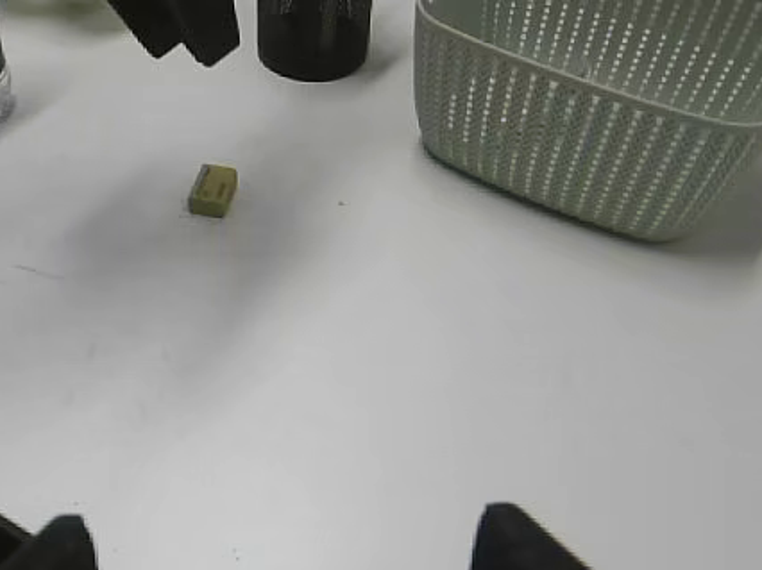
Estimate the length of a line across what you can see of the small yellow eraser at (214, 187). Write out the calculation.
Actual span ≈ 3.2 cm
Edge pixels: (205, 216), (221, 166)
Apparent span = √((221 − 205)² + (216 − 166)²) = 52 px
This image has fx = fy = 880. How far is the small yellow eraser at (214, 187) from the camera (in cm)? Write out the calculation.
Distance = focal length × actual span / apparent span = 880 × 3.2 / 52 = 54.2 cm
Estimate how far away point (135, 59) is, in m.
0.60
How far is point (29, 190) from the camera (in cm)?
51.9
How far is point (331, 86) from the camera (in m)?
0.59
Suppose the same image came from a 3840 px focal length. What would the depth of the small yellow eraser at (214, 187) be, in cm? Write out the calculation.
Distance = focal length × actual span / apparent span = 3840 × 3.2 / 52 = 236.3 cm
